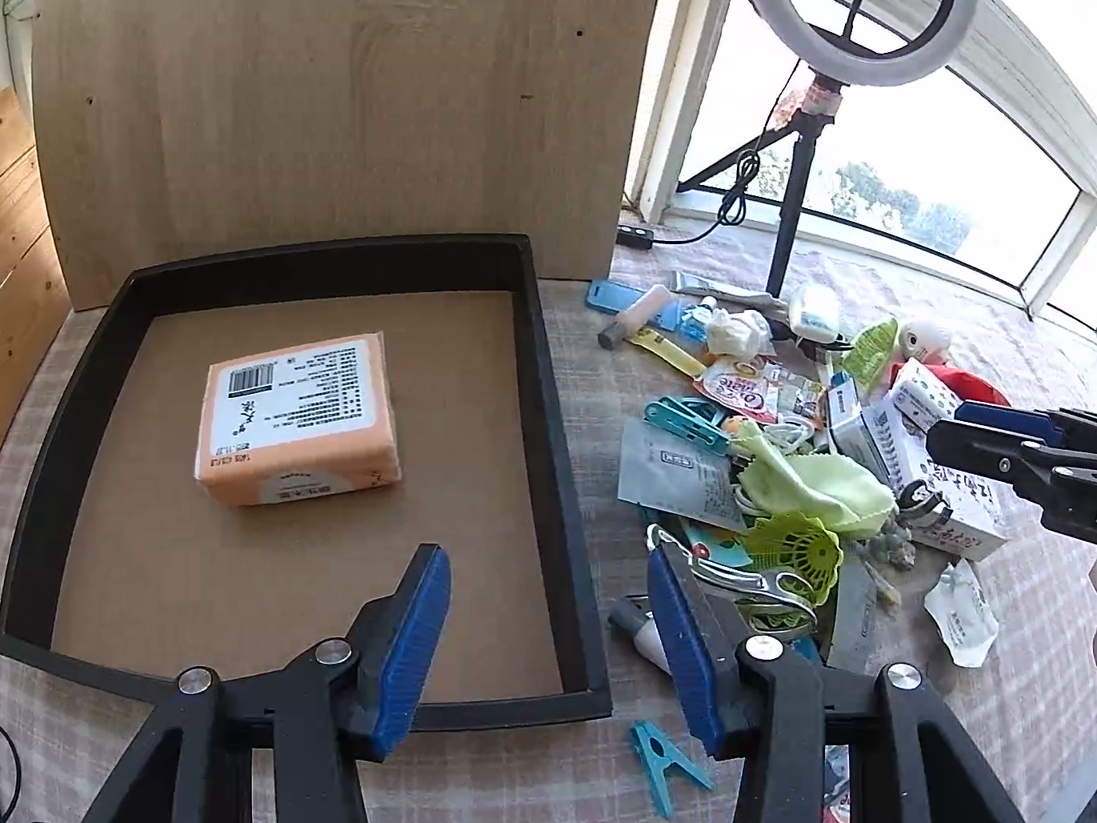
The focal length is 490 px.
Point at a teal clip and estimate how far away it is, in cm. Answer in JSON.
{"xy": [694, 419], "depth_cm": 28.5}
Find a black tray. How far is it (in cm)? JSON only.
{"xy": [383, 263], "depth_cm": 34.5}
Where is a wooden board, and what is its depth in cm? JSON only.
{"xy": [259, 64], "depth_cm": 23.7}
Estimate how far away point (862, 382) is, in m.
0.379
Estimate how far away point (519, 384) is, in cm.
32.1
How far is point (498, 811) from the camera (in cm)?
17.9
